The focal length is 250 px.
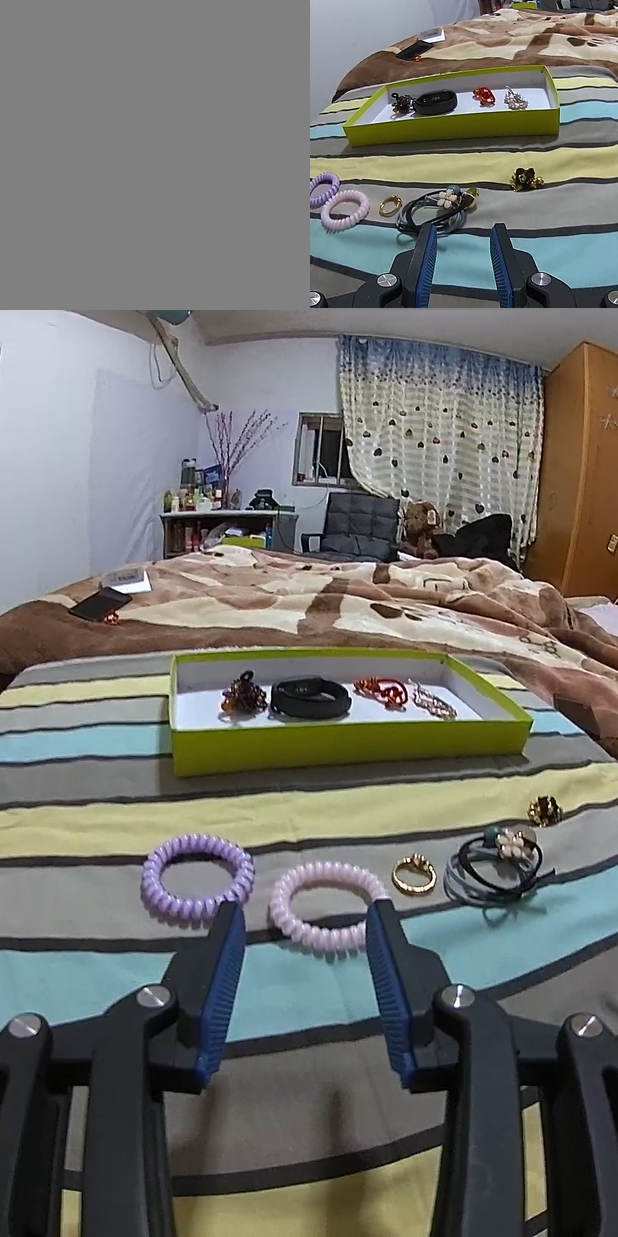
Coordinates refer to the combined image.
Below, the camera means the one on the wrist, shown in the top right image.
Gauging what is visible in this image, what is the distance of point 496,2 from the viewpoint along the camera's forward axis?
2.38 meters

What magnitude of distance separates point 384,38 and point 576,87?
1725mm

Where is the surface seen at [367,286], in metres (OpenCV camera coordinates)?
(-0.032, 0.043, 0.071)

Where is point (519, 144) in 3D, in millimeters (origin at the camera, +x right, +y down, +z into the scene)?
(59, -11, 266)

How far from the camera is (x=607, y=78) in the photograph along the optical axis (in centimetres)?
37.2

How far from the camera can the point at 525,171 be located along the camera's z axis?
21.9 centimetres

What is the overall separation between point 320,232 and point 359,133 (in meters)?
0.15

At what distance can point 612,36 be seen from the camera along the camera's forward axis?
85.3cm

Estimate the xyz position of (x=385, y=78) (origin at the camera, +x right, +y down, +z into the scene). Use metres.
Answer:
(-0.269, -0.262, 0.821)

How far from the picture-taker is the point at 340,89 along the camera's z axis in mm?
918

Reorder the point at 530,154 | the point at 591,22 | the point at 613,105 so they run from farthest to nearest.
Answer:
the point at 591,22 → the point at 613,105 → the point at 530,154

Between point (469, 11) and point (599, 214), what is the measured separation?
8.680 ft

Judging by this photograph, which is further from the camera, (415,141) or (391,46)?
(391,46)

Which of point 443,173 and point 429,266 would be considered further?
point 443,173

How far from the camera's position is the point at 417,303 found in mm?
70

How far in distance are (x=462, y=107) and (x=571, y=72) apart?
215 millimetres

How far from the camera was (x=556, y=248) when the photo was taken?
159mm

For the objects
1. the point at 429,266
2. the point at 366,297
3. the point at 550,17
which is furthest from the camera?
the point at 550,17

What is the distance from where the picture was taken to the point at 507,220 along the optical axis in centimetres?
18.9

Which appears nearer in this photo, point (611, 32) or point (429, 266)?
point (429, 266)

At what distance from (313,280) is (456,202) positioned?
140 millimetres

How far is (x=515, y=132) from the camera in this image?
0.28 metres

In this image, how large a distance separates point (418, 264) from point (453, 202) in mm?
115
